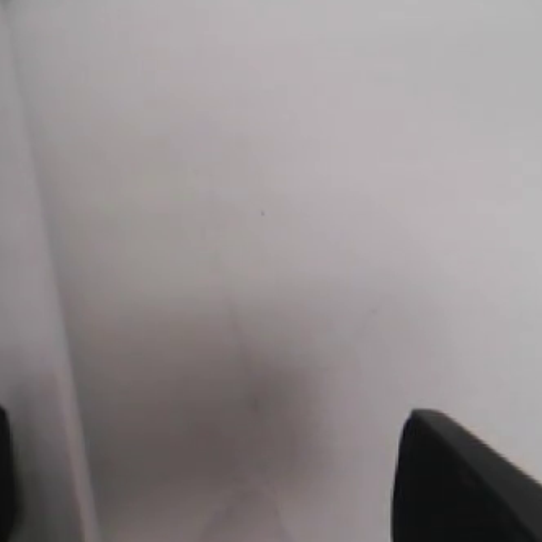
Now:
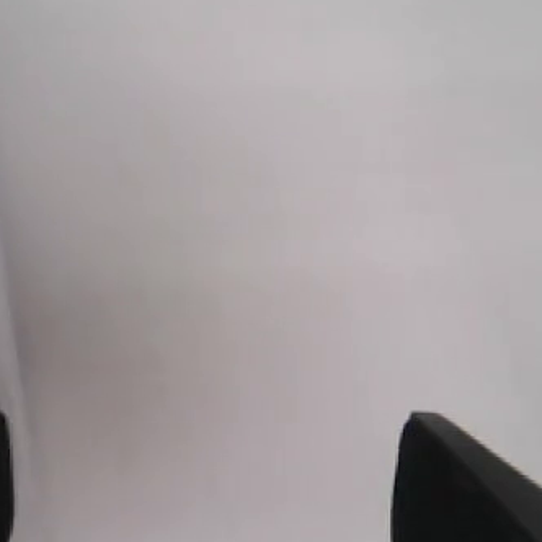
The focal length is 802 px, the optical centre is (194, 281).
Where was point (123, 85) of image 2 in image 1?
[255, 28]
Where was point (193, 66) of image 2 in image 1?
out of view
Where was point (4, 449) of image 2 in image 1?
on the gripper
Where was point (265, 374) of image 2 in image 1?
hidden
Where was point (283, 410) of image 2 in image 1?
hidden
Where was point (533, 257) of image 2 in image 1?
out of view
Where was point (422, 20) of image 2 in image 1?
out of view
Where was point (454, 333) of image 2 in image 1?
out of view
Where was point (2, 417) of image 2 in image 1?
on the gripper
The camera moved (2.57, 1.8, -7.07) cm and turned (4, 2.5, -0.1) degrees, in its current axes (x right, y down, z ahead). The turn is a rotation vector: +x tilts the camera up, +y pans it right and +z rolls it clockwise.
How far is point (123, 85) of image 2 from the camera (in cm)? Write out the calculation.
In image 1: (255, 28)
Lens distortion: small
Without the rotation = (255, 28) rotated by (-4, -2.5, 0.1) degrees = (219, 89)
Parallax in x = 219 - 123 = 96 px
Pixels from centre = 219 - 194 = 25 px
Depth = (focal length * move right - pixels from centre * move ahead) / parallax = (802 * 2.57 - 25 * (-7.07)) / 96 = (2061.14 - (-176.75)) / 96 = 2237.89 / 96 = 23.3 cm
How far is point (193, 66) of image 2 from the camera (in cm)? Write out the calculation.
In image 1: out of view, so can't triangulate
Estimated depth: about 23.8 cm
